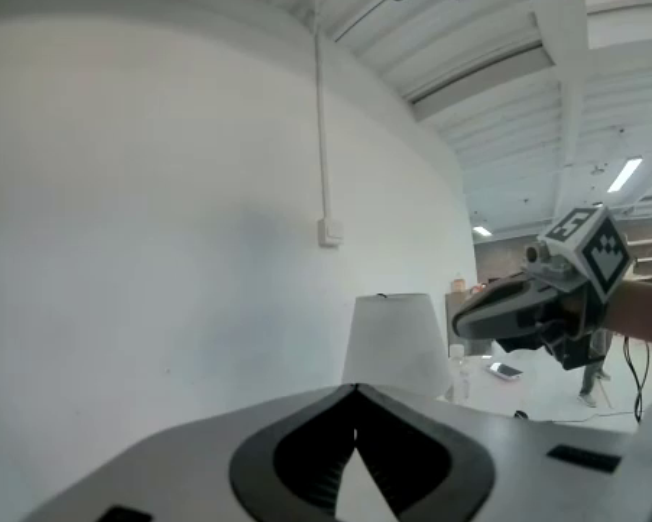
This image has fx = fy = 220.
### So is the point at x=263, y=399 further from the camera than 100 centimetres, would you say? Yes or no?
No

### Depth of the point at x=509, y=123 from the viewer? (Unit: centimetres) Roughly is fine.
159 centimetres

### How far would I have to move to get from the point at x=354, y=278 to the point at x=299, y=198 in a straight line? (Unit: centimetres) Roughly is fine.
37 centimetres

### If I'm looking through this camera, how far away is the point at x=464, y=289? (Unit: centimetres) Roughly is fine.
140 centimetres

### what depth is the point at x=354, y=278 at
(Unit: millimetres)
857 millimetres

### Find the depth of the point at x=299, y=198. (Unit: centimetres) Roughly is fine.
76 centimetres

